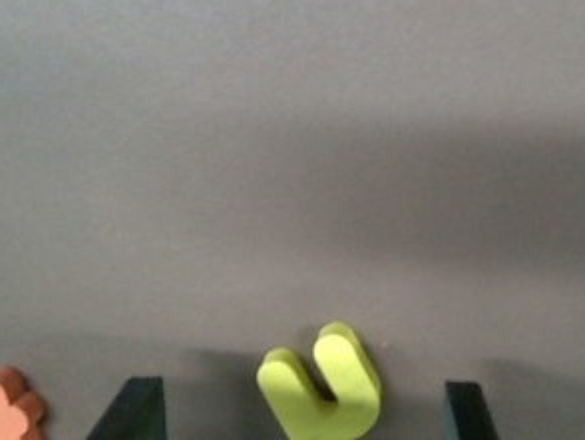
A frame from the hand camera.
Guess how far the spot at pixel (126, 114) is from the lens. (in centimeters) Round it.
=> 17 centimeters.
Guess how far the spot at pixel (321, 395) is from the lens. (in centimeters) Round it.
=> 18 centimeters.
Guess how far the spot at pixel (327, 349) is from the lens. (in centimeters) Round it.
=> 17 centimeters.
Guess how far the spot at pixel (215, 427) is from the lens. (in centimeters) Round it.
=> 19 centimeters.
